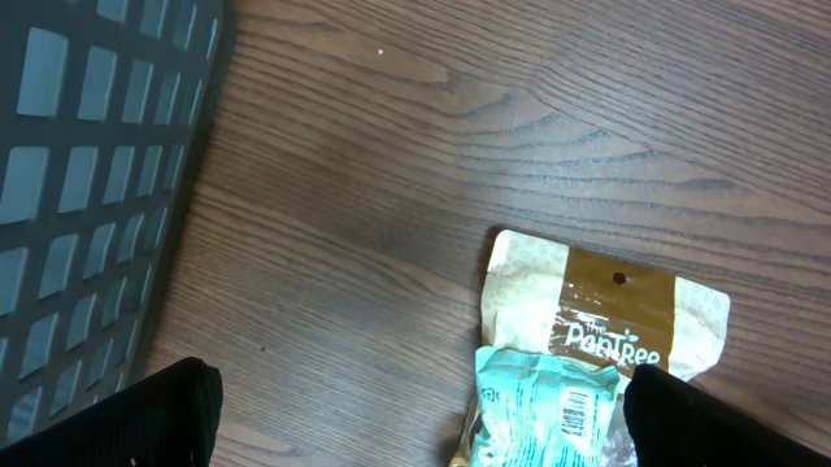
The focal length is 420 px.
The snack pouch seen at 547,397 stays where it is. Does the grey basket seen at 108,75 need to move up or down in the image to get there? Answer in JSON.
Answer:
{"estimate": "down"}
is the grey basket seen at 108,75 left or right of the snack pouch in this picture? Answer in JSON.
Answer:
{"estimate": "left"}
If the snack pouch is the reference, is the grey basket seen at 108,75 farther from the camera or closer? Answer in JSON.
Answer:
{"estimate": "closer"}
